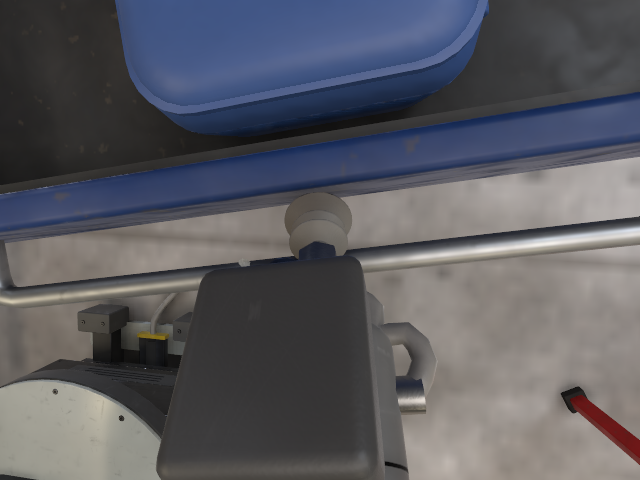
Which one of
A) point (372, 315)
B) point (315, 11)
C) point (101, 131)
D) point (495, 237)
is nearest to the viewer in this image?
point (372, 315)

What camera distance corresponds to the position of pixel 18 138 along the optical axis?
0.226 m

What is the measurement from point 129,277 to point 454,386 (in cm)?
66.4

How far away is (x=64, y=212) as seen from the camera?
0.118m

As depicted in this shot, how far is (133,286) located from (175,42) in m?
0.105

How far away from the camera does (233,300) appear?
0.065 meters

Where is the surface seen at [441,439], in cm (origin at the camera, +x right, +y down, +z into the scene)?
(23.1, 37.9, 69.4)

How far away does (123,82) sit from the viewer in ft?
0.699

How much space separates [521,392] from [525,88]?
0.653 meters

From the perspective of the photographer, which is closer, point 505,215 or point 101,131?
point 101,131

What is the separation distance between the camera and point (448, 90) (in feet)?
0.618

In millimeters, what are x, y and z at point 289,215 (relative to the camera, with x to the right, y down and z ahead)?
(-11, -9, 131)

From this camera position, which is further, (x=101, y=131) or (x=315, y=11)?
(x=101, y=131)

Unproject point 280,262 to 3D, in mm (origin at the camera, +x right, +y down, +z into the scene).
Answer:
(-8, 4, 70)

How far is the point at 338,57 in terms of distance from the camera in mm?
124

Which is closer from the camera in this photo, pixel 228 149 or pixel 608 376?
pixel 228 149

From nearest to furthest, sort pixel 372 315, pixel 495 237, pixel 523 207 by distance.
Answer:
1. pixel 372 315
2. pixel 495 237
3. pixel 523 207

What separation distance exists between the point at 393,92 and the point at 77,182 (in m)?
0.117

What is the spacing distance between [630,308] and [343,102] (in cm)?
73.1

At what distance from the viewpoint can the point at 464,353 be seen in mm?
674

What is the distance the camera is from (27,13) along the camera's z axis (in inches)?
8.58

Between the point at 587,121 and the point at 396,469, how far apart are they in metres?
0.096

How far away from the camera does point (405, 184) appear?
15.4 centimetres
